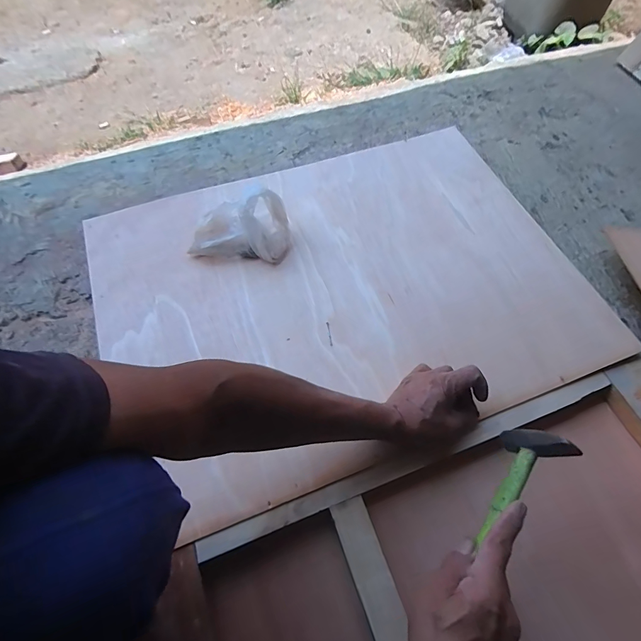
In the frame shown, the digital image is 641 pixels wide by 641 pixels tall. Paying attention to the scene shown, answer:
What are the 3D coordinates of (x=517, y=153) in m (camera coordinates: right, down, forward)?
(0.475, -0.401, 0.899)

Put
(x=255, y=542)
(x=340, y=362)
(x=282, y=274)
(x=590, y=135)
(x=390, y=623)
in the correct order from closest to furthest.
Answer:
1. (x=390, y=623)
2. (x=255, y=542)
3. (x=340, y=362)
4. (x=282, y=274)
5. (x=590, y=135)

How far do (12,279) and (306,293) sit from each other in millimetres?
572

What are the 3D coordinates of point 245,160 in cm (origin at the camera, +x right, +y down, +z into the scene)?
(-17.3, -37.0, 86.4)

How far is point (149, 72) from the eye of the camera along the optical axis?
4.139 feet

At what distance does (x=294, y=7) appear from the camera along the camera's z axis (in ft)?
4.773

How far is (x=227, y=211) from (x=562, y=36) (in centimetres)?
135.8

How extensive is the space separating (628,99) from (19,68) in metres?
1.776

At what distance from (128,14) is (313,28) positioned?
30.25 inches

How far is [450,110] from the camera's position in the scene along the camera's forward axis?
3.178 feet

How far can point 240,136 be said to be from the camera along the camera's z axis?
91.1 centimetres

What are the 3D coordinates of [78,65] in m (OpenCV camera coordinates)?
(-0.766, -0.808, 1.181)

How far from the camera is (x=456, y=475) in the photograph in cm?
49.1

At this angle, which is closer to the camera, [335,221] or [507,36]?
[335,221]

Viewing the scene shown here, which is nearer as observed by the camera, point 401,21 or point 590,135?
point 590,135

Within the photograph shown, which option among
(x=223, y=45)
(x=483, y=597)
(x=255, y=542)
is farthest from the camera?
(x=223, y=45)

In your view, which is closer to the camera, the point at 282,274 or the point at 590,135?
the point at 282,274

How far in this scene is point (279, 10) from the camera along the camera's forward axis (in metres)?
1.459

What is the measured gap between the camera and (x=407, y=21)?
4.638ft

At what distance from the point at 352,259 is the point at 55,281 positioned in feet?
1.827

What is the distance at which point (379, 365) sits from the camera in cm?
54.0

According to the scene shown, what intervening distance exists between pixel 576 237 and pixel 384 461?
648 mm

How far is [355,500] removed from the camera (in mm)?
452
